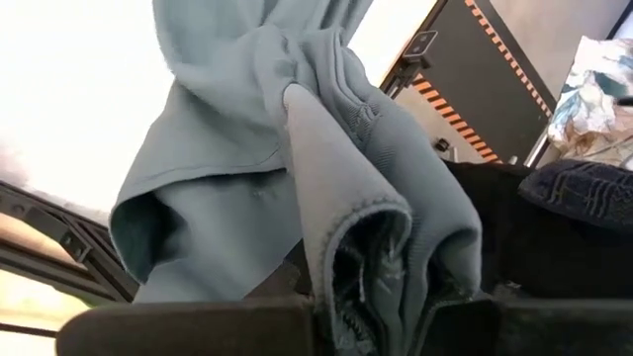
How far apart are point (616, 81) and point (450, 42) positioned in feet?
4.04

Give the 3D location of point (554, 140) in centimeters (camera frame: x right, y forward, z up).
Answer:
(152.9, 206.2, 26.2)

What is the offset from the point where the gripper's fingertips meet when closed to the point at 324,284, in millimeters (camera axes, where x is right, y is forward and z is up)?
(-9, -46, -1)

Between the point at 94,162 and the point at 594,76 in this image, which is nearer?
the point at 94,162

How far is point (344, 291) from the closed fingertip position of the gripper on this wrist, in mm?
40

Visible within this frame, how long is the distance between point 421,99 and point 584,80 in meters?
1.31

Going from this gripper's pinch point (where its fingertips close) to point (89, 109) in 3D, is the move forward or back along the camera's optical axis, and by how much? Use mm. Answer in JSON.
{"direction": "forward", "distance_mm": 224}

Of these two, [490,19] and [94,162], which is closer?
[94,162]

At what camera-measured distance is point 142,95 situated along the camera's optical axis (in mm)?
351

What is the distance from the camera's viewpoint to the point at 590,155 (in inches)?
77.48

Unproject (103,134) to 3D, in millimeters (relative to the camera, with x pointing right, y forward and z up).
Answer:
(-235, 344, 50)

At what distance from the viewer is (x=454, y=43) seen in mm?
1578

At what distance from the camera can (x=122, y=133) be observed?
1.152ft

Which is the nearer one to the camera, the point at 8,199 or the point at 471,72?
the point at 8,199

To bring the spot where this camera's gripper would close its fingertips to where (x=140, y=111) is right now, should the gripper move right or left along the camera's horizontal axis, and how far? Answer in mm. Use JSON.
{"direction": "left", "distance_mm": 209}

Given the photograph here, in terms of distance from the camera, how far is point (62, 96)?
0.32 metres

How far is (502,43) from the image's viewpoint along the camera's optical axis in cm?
170.8

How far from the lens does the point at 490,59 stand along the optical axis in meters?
1.70

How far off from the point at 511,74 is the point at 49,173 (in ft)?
6.86

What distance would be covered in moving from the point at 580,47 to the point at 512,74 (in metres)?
0.64

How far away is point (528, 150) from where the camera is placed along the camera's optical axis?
1996 millimetres

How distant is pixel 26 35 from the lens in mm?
300

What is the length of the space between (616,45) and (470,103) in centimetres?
119.5

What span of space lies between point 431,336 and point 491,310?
0.02m

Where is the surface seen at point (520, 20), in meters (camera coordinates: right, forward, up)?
(1.100, 1.730, 0.880)
